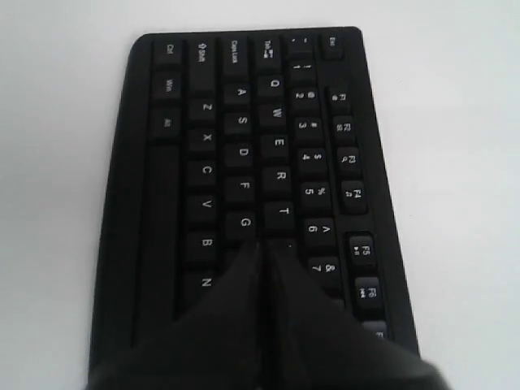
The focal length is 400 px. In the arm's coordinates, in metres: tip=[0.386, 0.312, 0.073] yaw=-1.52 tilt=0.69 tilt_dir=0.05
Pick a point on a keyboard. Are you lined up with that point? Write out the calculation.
Keyboard: pixel (246, 137)
Spot straight below the gripper: (257, 301)
Gap right in the image ≈ -0.007 m
Gap up in the image ≈ 0.082 m
Image right, in the arm's axes = (cos(yaw), sin(yaw)) = (cos(-1.52), sin(-1.52)) = (0.051, -0.999)
Image up, in the arm's axes = (-sin(yaw), cos(yaw)) = (0.999, 0.051)
Move = gap right × image right + gap up × image up = -0.007 × (0.051, -0.999) + 0.082 × (0.999, 0.051) = (0.082, 0.011) m
New position = tip + move = (0.386, 0.312) + (0.082, 0.011) = (0.468, 0.323) m
Length of the move = √(0.082² + 0.011²) = 0.083 m
Lined up (within 0.02 m)? 0.083 ≥ 0.02, so no
